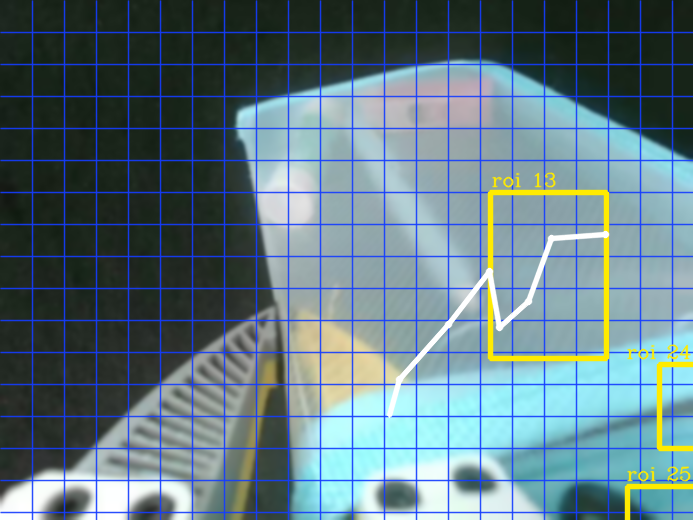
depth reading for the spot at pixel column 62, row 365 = 10.8 inches
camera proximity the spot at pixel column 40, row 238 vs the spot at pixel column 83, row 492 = the spot at pixel column 83, row 492
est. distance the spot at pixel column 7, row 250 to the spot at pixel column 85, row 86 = 4.4 inches
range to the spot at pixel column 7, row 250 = 10.9 inches
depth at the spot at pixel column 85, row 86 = 12.2 inches
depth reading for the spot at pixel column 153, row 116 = 11.9 inches
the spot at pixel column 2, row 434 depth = 11.1 inches
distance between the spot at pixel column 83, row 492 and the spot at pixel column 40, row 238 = 9.9 inches
